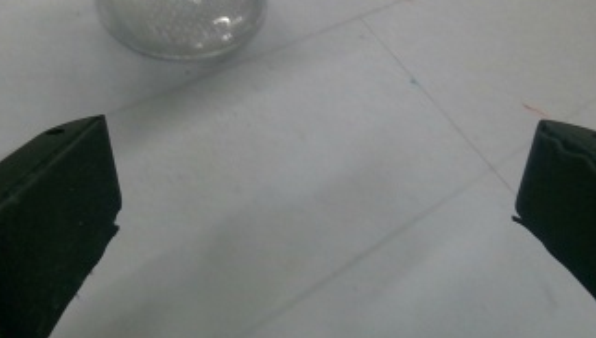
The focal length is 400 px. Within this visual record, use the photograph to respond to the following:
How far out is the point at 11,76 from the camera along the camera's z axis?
0.15 meters

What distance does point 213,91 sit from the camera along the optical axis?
158 millimetres

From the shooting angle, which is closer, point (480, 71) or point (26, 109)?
point (26, 109)

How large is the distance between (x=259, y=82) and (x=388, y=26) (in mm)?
72

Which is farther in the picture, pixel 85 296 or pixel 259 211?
pixel 259 211

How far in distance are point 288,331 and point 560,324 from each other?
0.09m

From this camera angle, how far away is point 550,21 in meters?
0.21

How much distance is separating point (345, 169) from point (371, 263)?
36 millimetres

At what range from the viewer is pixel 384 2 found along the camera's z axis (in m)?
0.20

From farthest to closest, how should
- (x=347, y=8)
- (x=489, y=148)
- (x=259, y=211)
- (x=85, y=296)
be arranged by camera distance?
(x=347, y=8) > (x=489, y=148) > (x=259, y=211) > (x=85, y=296)

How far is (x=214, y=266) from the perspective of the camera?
12.7 centimetres

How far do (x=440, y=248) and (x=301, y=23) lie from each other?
113mm

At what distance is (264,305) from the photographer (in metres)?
0.12

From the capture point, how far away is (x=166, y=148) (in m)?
0.14

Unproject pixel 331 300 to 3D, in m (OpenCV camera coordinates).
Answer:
(0.011, 0.042, 0.128)

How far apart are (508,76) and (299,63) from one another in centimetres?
9.9

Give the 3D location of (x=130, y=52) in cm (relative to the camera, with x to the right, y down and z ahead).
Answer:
(-6.8, -4.7, 16.1)

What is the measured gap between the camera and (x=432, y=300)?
133 millimetres

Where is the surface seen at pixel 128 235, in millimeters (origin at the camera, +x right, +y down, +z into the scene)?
(-55, 21, 128)

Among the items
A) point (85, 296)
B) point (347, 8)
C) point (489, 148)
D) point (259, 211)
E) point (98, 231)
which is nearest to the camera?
point (98, 231)

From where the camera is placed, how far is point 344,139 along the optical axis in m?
0.16

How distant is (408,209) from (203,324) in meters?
0.08

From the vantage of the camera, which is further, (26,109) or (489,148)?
(489,148)
